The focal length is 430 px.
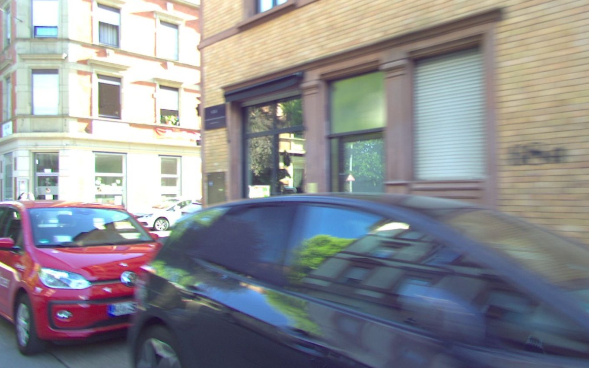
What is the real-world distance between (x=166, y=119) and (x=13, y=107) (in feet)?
22.6

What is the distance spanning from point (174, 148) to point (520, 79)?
2095 centimetres

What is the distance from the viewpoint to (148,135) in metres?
23.1

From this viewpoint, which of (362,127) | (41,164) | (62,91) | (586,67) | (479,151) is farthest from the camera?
(41,164)

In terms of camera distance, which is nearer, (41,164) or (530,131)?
(530,131)

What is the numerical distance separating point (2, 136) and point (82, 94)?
5.07 metres

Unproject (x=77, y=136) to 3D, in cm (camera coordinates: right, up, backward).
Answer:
(-1009, 215, -2080)

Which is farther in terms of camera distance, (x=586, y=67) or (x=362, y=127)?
(x=362, y=127)

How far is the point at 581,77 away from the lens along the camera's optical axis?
15.5 feet

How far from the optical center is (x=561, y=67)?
495cm

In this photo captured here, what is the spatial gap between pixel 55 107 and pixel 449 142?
20.3m

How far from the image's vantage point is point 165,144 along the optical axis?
23.5 metres

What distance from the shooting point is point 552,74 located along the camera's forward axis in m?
4.95

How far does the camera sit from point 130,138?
2250 cm

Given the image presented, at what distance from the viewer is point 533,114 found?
510cm

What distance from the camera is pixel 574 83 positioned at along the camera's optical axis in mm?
4777

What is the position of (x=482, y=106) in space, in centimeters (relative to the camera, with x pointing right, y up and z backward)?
(254, 102, -570)

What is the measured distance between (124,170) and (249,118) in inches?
585

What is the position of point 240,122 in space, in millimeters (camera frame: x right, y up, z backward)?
(-1132, 1281, -9361)

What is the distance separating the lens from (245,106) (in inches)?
366

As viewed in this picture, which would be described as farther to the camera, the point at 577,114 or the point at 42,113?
the point at 42,113

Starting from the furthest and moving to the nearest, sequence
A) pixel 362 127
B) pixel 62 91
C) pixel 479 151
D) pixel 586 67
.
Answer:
pixel 62 91, pixel 362 127, pixel 479 151, pixel 586 67

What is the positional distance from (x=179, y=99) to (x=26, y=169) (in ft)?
26.4
